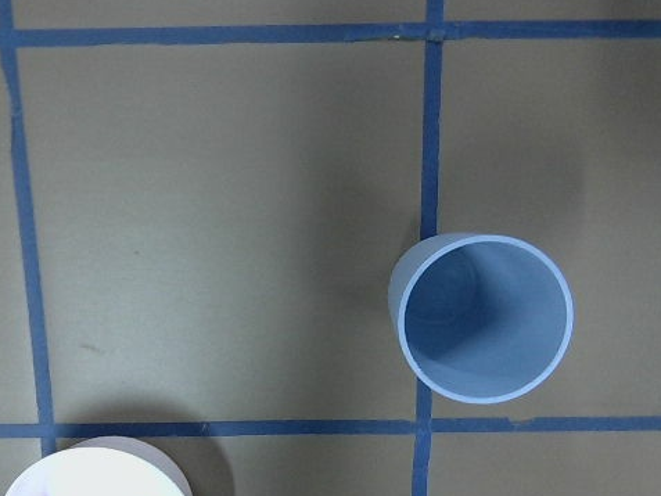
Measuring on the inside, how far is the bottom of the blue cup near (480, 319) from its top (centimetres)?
approx. 10 centimeters
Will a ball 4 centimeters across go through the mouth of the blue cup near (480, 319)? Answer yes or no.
yes
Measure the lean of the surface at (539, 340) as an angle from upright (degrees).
approx. 8°
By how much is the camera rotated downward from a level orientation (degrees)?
approx. 83°
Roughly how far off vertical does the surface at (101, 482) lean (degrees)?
approx. 87°
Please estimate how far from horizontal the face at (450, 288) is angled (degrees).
approx. 3°
